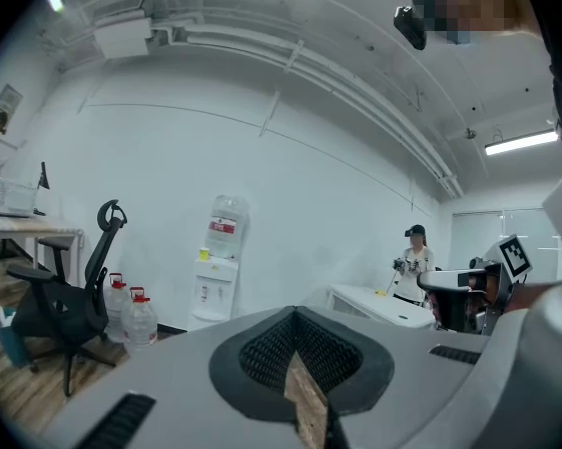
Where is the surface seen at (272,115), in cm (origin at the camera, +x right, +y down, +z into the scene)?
(-10.1, -117.9, 144.9)

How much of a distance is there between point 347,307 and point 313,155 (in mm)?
1543

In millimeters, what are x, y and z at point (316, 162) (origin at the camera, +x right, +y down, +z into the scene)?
(368, -671, 1537)

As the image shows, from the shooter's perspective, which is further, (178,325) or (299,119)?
(299,119)

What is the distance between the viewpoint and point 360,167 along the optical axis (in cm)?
170.5

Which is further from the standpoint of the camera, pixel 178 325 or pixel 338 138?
pixel 338 138

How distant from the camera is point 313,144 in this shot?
5.072 ft

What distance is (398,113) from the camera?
1.276 m

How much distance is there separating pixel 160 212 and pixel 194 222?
0.328 metres

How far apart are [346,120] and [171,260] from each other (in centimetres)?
255.2

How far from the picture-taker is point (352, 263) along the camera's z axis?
1579 mm

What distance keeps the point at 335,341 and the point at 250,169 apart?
145.1 centimetres

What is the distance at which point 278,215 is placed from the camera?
1394mm

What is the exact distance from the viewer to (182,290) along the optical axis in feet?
3.725

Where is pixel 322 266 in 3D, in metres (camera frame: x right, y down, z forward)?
(0.421, 0.433, 1.476)

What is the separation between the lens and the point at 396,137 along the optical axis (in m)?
1.506

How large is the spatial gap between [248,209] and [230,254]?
1.443 ft

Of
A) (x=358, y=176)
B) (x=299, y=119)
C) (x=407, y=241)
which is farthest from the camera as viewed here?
(x=407, y=241)

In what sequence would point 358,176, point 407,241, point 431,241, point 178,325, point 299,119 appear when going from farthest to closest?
point 431,241 → point 407,241 → point 358,176 → point 299,119 → point 178,325

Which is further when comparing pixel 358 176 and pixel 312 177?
pixel 358 176

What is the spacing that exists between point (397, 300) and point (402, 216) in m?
1.384

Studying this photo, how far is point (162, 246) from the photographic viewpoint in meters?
1.120

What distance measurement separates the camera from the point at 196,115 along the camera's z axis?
124.4 cm
